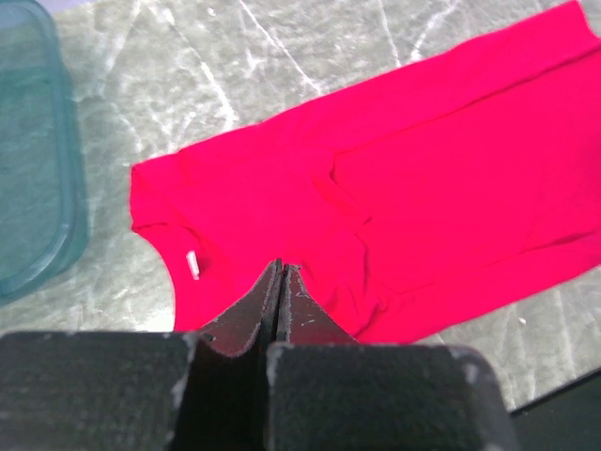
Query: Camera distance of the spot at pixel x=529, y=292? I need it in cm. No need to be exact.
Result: Around 41 cm.
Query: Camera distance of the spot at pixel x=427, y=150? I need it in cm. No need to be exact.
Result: Around 45 cm.
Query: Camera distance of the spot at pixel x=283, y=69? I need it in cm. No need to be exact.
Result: Around 49 cm.
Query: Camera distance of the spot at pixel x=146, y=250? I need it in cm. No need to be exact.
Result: Around 43 cm.
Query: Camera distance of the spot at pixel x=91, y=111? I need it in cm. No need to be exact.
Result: Around 48 cm.
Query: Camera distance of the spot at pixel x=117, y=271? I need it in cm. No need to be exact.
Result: Around 42 cm.
